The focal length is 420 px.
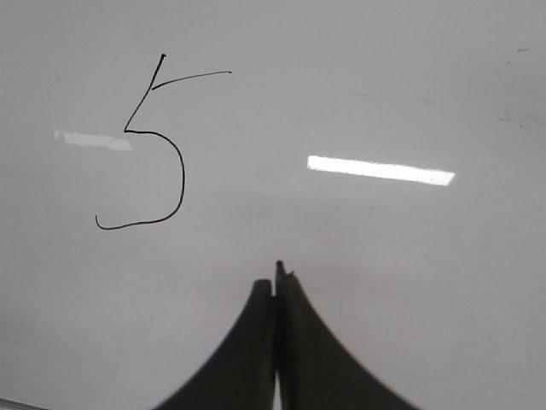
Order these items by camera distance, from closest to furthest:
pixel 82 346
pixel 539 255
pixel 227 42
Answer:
1. pixel 539 255
2. pixel 227 42
3. pixel 82 346

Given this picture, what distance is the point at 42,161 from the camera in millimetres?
429

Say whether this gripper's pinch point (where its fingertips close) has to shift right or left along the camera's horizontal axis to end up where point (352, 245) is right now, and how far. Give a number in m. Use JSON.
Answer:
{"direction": "right", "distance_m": 0.071}

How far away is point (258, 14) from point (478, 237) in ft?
0.913

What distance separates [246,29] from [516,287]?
1.077 feet

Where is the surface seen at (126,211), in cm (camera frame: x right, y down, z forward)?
(-14.1, 1.6, 41.5)

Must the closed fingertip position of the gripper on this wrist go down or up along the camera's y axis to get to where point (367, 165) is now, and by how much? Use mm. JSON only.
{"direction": "up", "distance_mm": 59}

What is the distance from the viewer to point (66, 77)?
16.69 inches

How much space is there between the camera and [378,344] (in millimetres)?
377

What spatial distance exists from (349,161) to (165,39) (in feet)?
0.691

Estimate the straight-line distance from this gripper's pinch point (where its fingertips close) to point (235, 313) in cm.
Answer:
29.6

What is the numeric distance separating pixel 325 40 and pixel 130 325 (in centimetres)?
32.9

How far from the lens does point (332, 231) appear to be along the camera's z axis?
38.3 centimetres

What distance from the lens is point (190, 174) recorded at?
0.404 metres

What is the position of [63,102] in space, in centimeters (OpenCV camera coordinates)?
(-20.7, -9.3, 42.5)

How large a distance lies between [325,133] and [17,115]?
314mm

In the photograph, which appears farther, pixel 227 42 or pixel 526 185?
pixel 227 42

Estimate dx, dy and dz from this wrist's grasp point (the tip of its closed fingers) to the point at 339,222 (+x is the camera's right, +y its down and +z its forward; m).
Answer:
(0.059, -0.007, 0.265)

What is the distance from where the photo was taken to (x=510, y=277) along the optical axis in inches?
14.10

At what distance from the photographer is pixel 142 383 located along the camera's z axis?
41.5 cm

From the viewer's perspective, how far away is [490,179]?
0.361 m

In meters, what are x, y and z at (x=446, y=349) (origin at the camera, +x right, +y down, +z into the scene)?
(0.153, 0.134, 0.367)

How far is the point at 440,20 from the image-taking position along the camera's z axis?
1.198 ft

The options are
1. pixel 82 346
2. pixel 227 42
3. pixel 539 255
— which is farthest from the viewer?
pixel 82 346

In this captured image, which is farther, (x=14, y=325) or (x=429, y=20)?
(x=14, y=325)

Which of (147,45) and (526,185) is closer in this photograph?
(526,185)

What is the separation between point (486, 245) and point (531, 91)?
0.134 m
